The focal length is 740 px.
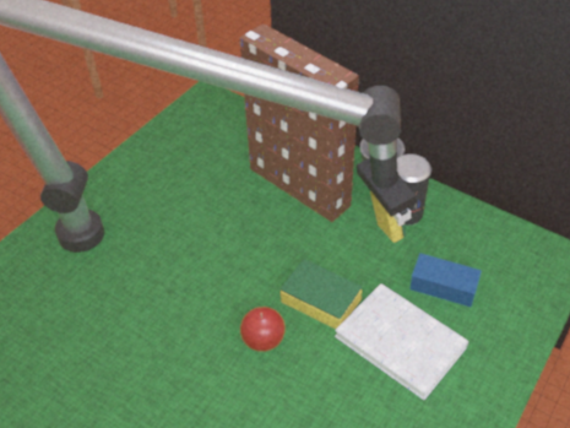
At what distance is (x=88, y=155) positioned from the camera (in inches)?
97.57

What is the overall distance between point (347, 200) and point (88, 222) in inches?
17.41

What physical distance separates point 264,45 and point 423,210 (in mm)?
403

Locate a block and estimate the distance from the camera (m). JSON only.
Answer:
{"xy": [445, 280], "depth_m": 1.201}

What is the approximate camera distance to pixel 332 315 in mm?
1168

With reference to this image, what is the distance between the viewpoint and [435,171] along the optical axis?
69.90 inches

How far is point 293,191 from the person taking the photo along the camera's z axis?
4.506 ft

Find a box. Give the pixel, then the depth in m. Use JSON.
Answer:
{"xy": [298, 136], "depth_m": 1.259}

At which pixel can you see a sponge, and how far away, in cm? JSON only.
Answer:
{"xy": [320, 293], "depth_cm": 119.4}

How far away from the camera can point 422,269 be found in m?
1.218

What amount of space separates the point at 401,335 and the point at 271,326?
0.671 feet

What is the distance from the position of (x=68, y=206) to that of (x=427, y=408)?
2.111ft

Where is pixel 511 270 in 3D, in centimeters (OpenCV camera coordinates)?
(39.2, 9.9, 125.7)

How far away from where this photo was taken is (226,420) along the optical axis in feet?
3.596

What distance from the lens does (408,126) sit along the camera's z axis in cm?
173.4

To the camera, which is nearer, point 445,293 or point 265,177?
point 445,293

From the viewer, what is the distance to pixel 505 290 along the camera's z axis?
1.230m

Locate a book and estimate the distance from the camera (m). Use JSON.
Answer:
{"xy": [402, 340], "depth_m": 1.151}

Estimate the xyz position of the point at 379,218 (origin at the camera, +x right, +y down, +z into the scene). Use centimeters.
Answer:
(15.9, 0.8, 124.9)
